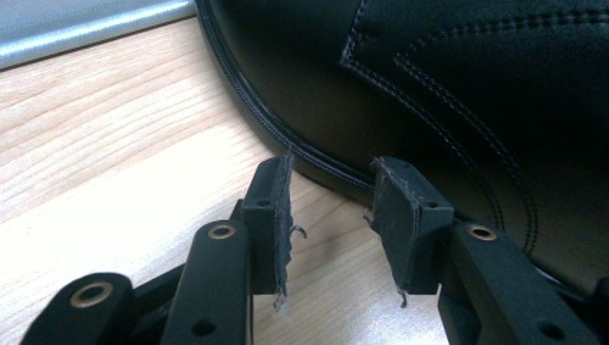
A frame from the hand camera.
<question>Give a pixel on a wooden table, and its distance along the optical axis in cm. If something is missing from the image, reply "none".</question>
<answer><108, 122>, 15 cm</answer>
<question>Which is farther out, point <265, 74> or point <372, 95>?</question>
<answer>point <265, 74></answer>
